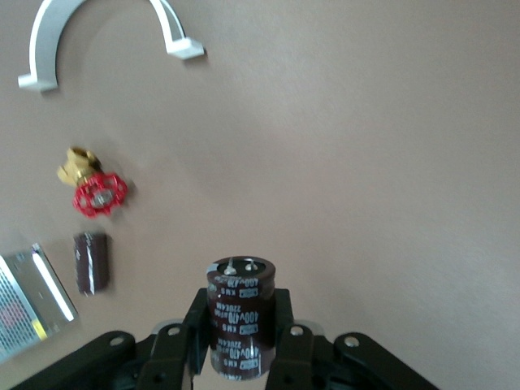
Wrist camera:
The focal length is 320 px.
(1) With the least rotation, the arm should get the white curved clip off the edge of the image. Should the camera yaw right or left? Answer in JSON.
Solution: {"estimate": "right"}
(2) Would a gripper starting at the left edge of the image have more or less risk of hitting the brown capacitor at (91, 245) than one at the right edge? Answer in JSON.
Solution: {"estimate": "more"}
